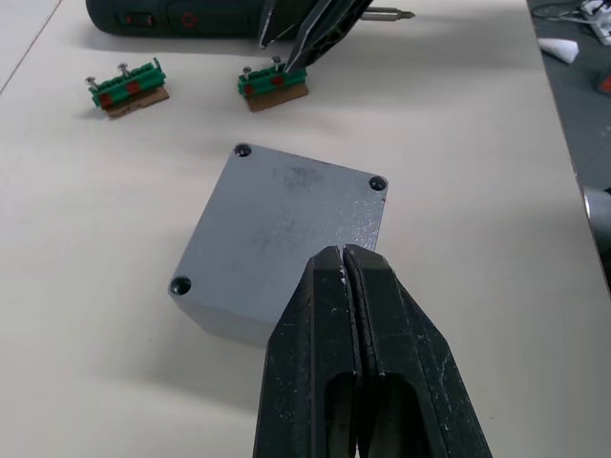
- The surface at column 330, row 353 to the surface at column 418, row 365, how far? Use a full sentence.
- The 3D distance between the surface at column 330, row 353 and the surface at column 418, row 365 comes to 1.4cm.
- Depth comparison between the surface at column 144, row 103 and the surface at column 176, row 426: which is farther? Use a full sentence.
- As for the surface at column 144, row 103 and the surface at column 176, row 426, the farther away is the surface at column 144, row 103.
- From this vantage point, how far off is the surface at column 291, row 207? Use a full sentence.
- Seen from the camera, the surface at column 291, row 207 lies at a depth of 15.7cm.
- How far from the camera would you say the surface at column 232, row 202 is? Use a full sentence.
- In this image, the depth of the surface at column 232, row 202 is roughly 15.6cm.
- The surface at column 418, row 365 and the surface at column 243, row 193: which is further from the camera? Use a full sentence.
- Of the surface at column 418, row 365 and the surface at column 243, row 193, the one sitting further away is the surface at column 243, row 193.
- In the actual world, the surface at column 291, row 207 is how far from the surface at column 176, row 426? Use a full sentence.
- The distance separating the surface at column 291, row 207 and the surface at column 176, row 426 is roughly 10.8cm.
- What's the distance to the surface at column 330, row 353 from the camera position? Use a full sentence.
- Along the camera's viewing axis, the surface at column 330, row 353 is 5.9cm out.
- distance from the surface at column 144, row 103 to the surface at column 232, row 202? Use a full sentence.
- The actual distance between the surface at column 144, row 103 and the surface at column 232, row 202 is close to 14.4cm.
